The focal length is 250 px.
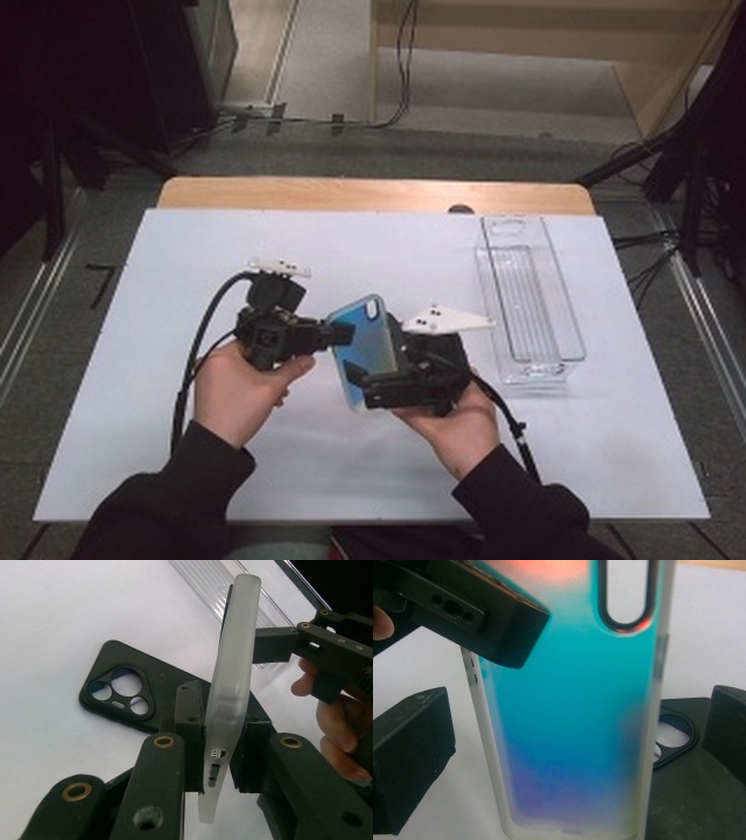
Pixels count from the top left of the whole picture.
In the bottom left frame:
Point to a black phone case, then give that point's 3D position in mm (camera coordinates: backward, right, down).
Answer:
(130, 692), at (-238, -52, -7)

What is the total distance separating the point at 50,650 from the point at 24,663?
0.080 feet

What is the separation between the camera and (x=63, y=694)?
216mm

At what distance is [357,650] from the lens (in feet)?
0.47

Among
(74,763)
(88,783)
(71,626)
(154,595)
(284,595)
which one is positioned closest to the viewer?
(88,783)

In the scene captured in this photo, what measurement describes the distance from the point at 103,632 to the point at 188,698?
19.3 cm

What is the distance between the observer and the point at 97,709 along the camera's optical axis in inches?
8.47

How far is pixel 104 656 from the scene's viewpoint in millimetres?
237

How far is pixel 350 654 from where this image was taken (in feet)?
0.48

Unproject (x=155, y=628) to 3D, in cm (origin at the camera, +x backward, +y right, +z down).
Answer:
(-28.8, -3.5, -8.2)

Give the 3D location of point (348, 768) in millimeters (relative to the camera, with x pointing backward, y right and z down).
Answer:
(-169, 109, 46)

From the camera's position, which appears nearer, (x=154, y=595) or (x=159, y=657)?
(x=159, y=657)

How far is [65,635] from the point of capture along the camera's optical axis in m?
0.24

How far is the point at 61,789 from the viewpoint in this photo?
59mm

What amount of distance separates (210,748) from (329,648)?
11.3cm

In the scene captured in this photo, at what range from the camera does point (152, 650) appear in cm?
27.4

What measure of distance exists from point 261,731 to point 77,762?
16.9cm
